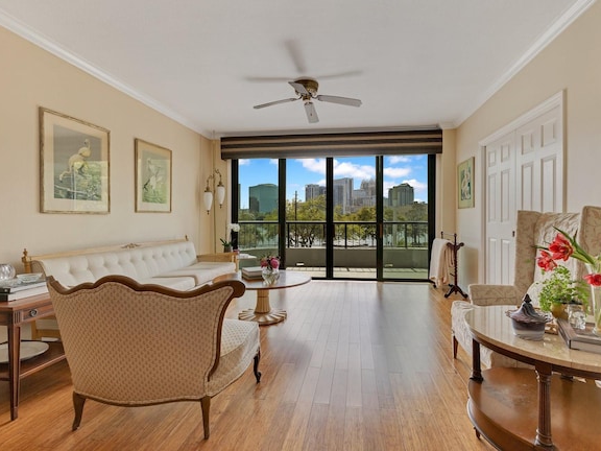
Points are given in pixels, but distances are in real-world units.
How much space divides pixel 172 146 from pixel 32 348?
320 centimetres

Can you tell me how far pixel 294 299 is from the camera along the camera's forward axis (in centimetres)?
451

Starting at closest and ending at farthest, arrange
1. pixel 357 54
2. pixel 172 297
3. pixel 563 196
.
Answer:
pixel 172 297, pixel 563 196, pixel 357 54

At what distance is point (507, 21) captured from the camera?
2444 millimetres

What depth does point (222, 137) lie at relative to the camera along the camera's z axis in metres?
5.86

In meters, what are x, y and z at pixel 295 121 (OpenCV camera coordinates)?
(-0.07, -1.58, 5.10)

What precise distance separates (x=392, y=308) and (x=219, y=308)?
9.57 feet

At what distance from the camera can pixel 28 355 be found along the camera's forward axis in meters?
2.20

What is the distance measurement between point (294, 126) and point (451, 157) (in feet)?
8.28

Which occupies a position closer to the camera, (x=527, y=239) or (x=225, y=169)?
(x=527, y=239)

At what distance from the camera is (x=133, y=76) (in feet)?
11.7

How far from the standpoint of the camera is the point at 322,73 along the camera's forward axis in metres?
3.37

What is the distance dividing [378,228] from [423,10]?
3705 mm

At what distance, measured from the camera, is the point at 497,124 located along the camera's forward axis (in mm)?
3670

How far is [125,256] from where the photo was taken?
3.53 meters

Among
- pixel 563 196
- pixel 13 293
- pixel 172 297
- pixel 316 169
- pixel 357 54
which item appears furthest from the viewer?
pixel 316 169

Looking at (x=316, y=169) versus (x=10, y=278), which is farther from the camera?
(x=316, y=169)

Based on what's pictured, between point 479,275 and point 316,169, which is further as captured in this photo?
point 316,169

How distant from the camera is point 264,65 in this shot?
322cm

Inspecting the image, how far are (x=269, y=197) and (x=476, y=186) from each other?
130 inches

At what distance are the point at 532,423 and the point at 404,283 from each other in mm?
4205

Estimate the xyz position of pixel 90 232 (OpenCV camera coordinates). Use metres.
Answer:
(-2.09, 0.07, 3.40)

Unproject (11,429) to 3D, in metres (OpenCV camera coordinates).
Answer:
(-1.51, 1.07, 1.80)
